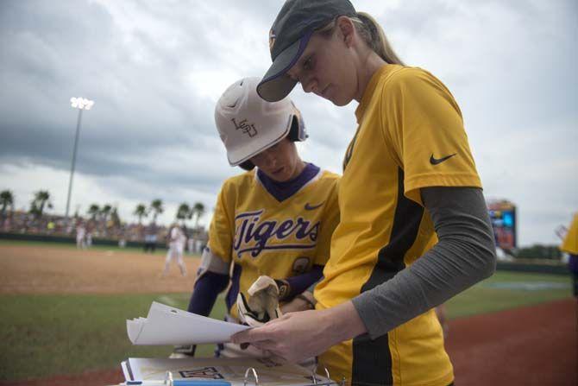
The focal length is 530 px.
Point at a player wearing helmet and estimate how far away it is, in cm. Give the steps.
Position in the image: (266, 215)
Edges: (255, 355), (258, 80)
Size in the image = √((258 - 255)² + (355 - 80)²) = 275 px
Actual size ≈ 88.5 cm
Depth = focal length × actual size / size in the image = 530 × 88.5 / 275 = 170.6 cm
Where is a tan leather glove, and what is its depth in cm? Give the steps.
Position in the image: (260, 302)
Edges: (248, 324), (273, 279)
Size in the image = √((273 - 248)² + (324 - 279)²) = 51 px
Actual size ≈ 12.3 cm
Depth = focal length × actual size / size in the image = 530 × 12.3 / 51 = 127.8 cm
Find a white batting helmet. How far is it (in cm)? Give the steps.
Position in the image: (254, 121)
Edges: (215, 117), (304, 127)
Size in the image = √((304 - 215)² + (127 - 117)²) = 90 px
Actual size ≈ 28.7 cm
Depth = focal length × actual size / size in the image = 530 × 28.7 / 90 = 169.0 cm
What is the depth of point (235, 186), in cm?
181.5
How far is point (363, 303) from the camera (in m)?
1.032
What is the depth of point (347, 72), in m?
1.260
